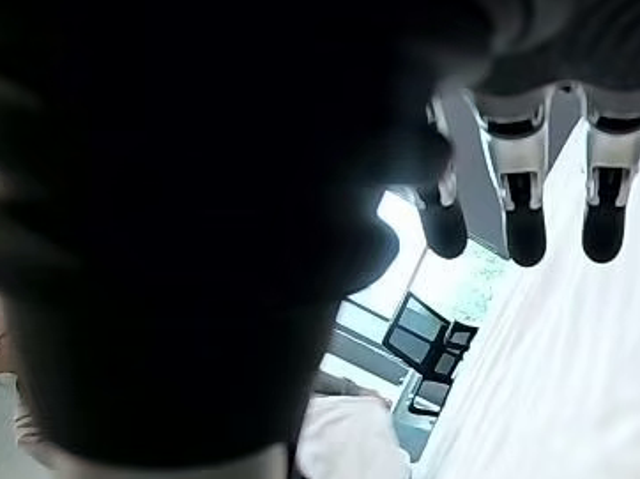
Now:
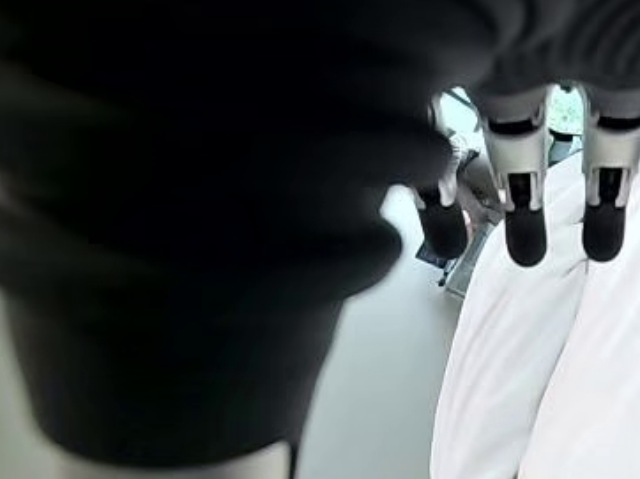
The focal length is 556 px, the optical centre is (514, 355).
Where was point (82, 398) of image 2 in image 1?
on the gripper
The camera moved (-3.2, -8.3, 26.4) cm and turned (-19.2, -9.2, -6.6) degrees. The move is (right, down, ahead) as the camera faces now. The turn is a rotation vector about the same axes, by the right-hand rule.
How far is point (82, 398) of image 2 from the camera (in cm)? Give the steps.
In image 1: it moves with the camera, so can't triangulate
Estimated depth ≈ 6.5 cm
